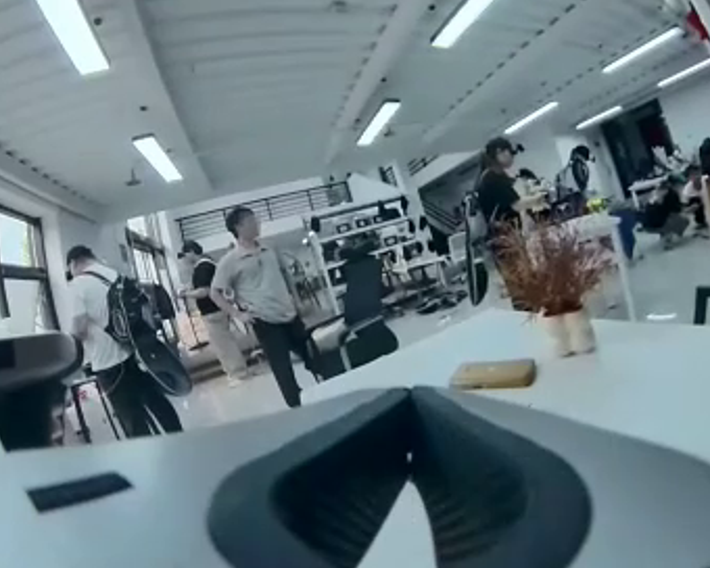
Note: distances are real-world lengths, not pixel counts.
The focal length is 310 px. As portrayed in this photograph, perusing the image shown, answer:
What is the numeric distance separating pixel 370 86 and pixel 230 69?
4.663ft

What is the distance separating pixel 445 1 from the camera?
1.893m

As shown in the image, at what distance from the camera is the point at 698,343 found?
30.5 centimetres

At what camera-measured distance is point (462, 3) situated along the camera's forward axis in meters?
1.558

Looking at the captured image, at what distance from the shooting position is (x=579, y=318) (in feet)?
1.469

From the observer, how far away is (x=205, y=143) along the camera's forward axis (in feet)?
11.438

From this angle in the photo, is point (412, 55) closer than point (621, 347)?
No

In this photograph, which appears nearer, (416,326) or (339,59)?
(339,59)

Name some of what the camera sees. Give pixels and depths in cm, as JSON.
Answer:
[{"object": "block", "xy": [493, 372], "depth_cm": 50.8}]

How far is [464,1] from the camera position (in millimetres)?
1531

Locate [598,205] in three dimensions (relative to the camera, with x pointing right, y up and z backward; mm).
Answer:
(1368, 408, -1419)

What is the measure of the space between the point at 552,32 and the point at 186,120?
409.2cm

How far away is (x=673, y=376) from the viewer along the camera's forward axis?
0.287 m

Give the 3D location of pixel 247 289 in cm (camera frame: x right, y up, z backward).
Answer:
(-72.5, -4.5, -215.1)

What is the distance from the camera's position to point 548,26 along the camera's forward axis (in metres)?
2.287

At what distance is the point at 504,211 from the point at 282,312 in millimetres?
1681

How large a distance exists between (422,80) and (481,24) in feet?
3.404

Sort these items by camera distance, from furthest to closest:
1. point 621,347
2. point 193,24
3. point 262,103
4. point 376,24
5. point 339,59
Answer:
1. point 262,103
2. point 339,59
3. point 376,24
4. point 193,24
5. point 621,347
